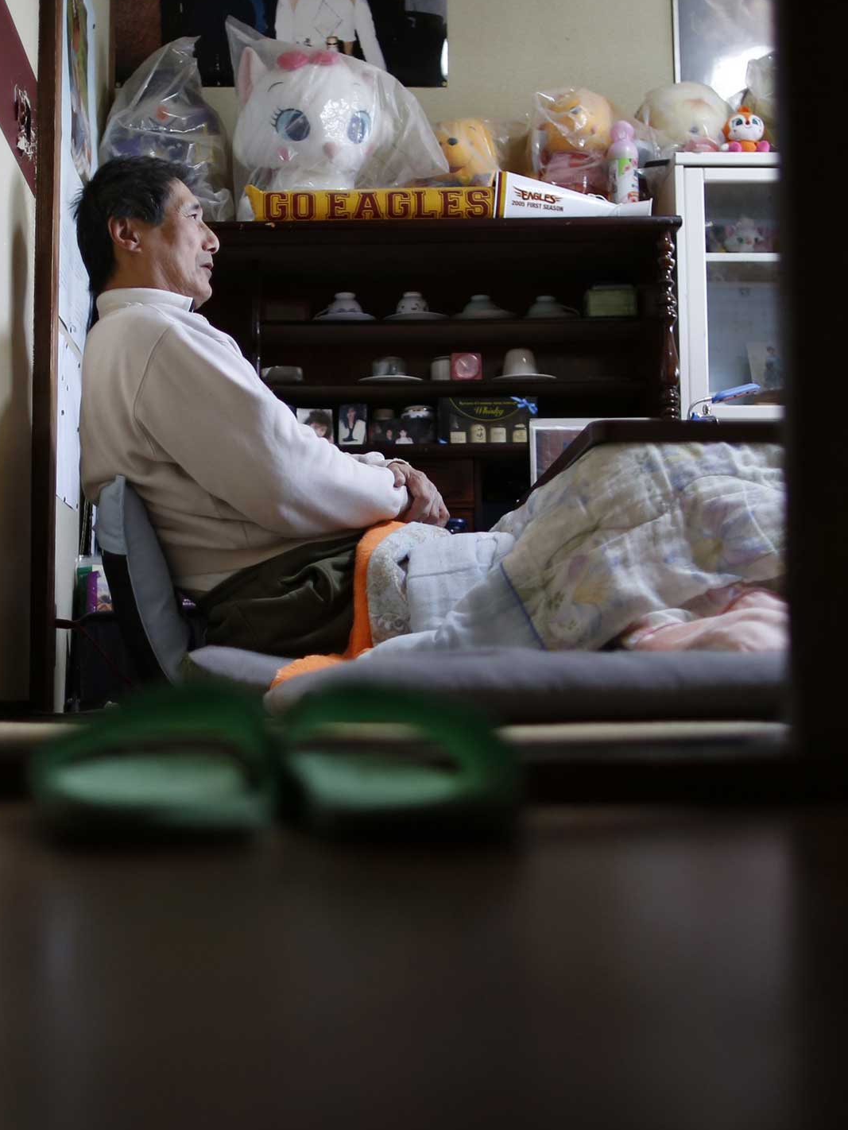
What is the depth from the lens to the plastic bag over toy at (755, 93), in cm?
346.5
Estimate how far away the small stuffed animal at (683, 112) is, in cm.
341.4
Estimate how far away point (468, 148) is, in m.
3.404
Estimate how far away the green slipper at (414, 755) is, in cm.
49.9
